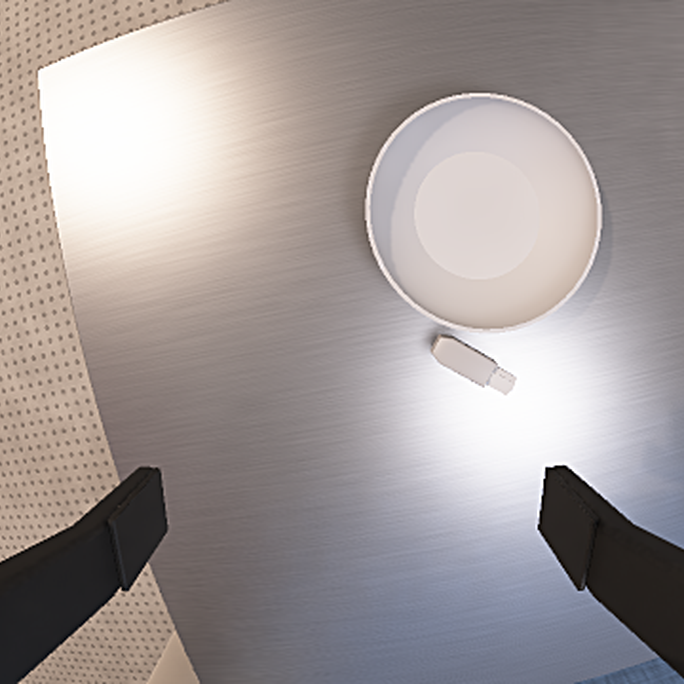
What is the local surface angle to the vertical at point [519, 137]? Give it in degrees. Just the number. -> 48
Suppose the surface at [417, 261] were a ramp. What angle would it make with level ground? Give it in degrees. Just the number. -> 37
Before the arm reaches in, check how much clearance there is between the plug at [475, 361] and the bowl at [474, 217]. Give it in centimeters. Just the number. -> 1.4
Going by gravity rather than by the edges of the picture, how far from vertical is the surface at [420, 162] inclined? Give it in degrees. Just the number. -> 54
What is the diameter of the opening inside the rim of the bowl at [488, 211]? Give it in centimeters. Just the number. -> 11.6
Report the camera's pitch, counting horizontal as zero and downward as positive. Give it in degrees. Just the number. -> 80
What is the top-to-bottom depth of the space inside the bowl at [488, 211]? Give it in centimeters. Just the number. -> 2.7
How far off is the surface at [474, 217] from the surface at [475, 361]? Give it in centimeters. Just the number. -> 7.7
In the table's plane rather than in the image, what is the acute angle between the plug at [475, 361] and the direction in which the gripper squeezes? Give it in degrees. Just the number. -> 29
